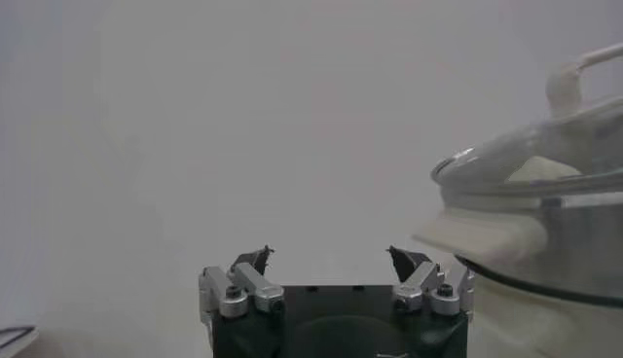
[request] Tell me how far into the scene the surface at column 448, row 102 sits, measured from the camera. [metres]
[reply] 0.543 metres
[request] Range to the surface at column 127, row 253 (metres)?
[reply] 0.494 metres
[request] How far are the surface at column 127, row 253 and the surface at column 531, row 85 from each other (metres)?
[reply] 0.739 metres
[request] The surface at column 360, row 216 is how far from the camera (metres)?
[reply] 0.543 metres
